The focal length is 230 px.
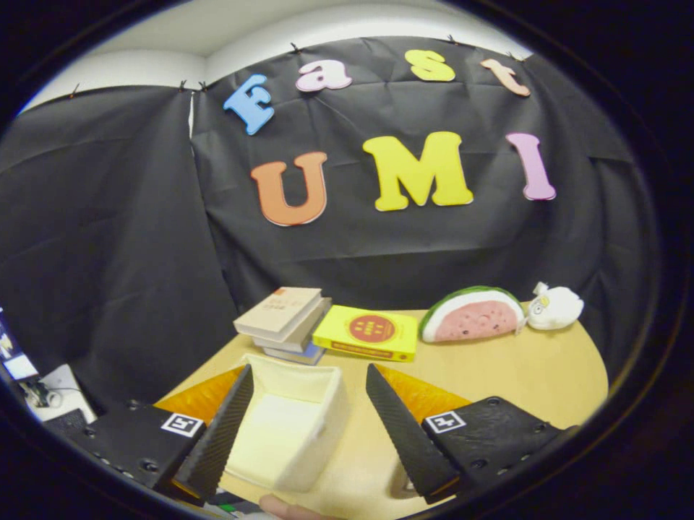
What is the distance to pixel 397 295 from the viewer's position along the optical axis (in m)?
0.90

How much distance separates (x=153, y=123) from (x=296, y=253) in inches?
44.24

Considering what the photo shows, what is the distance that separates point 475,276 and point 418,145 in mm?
597

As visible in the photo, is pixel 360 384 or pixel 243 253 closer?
pixel 360 384

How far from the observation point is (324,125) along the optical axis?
2.589 feet

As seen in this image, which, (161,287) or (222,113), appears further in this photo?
(222,113)

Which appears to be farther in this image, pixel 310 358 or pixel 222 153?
pixel 222 153

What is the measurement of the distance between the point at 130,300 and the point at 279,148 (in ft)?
3.19

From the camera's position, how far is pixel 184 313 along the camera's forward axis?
2.692 feet

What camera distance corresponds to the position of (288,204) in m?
0.92

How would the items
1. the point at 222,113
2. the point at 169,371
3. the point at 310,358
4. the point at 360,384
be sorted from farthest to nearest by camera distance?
the point at 222,113 → the point at 169,371 → the point at 310,358 → the point at 360,384

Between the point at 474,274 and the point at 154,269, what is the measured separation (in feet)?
4.27

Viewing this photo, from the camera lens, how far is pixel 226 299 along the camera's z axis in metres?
1.03

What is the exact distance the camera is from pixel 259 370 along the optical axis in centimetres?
36.8

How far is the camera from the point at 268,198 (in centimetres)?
93.0

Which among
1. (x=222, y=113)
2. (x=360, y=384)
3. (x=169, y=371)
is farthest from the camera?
(x=222, y=113)

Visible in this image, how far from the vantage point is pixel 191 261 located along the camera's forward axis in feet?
2.93

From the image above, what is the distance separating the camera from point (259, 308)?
0.68m

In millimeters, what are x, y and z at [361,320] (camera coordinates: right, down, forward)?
(43, 196, 645)

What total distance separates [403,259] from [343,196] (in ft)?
1.17

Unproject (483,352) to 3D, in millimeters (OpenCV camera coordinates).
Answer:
(376, 274, 496)

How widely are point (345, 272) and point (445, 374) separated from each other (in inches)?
23.42

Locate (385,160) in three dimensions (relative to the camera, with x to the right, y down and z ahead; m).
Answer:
(0.153, -0.416, 0.778)
